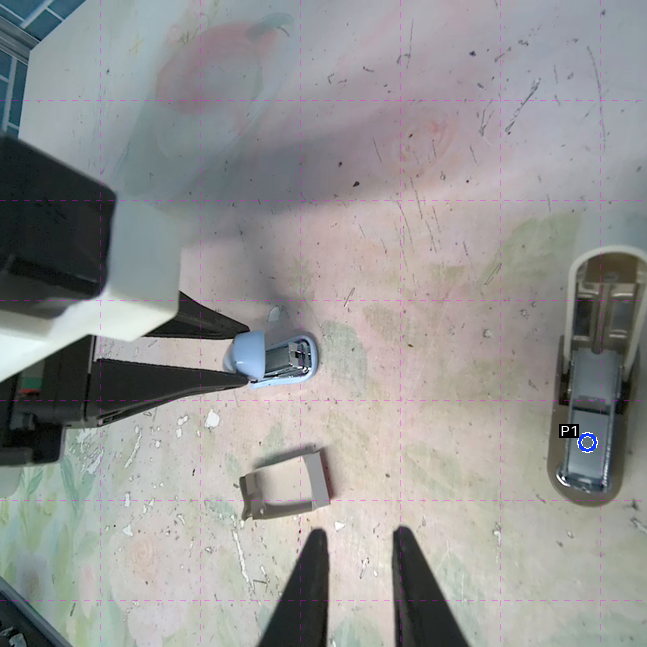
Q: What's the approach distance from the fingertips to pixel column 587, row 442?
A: 5.2 centimetres
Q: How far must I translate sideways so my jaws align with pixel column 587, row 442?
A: right by 9.6 centimetres
